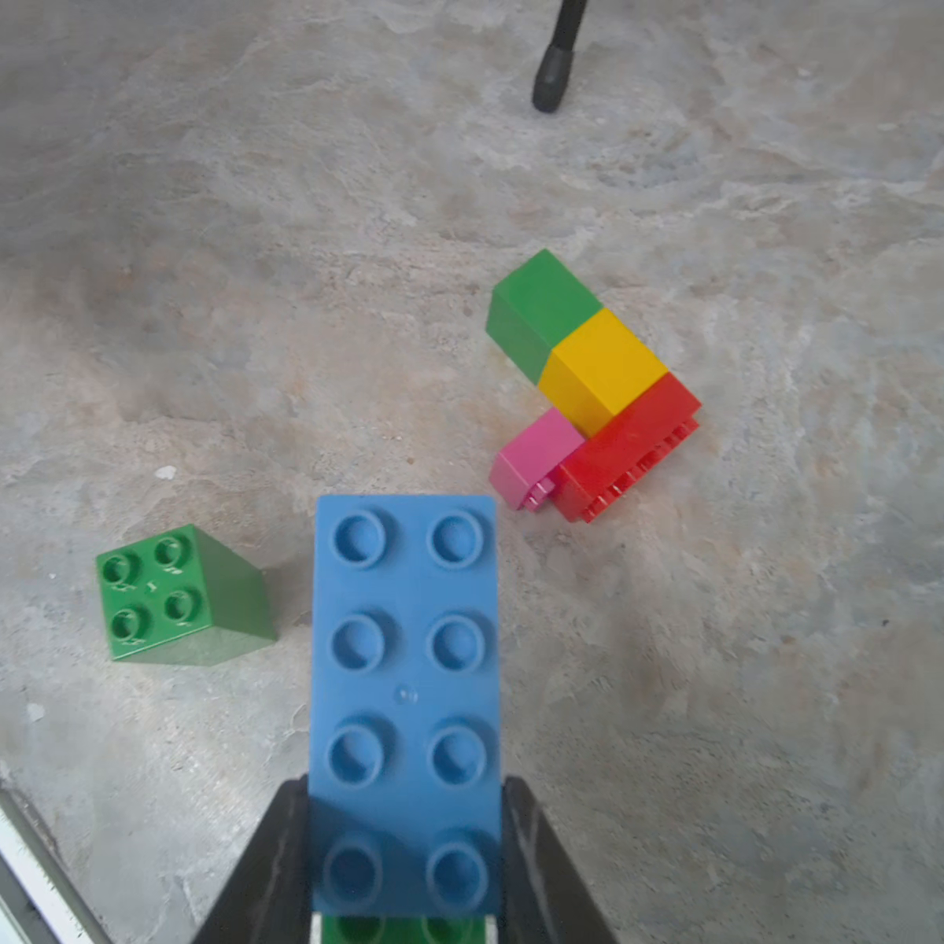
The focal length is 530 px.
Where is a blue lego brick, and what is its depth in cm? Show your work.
Position in the image: (407, 572)
Endpoints: (311, 706), (499, 706)
Span in the image = 499 − 311 = 188 px
Physical span ≈ 3.2 cm
Distance = focal length × physical span ÷ span in the image = 530 × 3.2 ÷ 188 = 9.0 cm
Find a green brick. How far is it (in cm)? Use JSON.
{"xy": [182, 595], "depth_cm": 16.3}
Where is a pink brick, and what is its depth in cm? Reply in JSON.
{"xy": [549, 440], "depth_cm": 22.3}
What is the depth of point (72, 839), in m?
0.216
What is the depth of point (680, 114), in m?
0.310
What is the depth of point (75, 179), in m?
0.314
